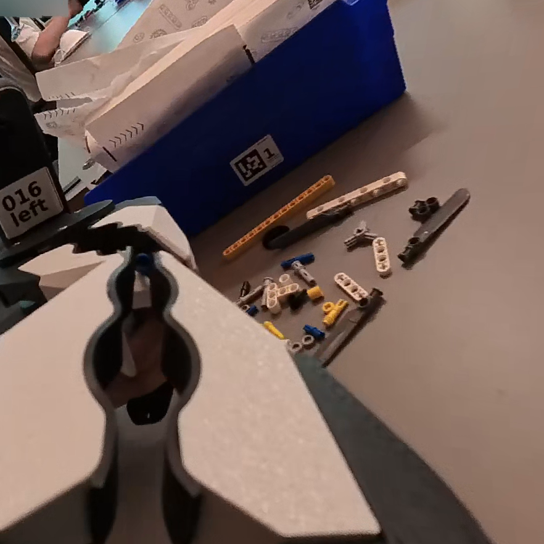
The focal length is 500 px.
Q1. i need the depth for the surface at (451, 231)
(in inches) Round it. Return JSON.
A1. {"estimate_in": 13}

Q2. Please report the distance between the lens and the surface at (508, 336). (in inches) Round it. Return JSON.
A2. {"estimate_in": 11}

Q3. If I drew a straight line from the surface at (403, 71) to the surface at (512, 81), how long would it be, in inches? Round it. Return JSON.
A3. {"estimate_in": 4}

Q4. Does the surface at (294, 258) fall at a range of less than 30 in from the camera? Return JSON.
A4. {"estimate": true}

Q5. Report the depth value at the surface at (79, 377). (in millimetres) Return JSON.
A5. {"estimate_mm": 81}

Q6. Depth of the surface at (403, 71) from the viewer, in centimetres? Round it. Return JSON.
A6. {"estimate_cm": 49}

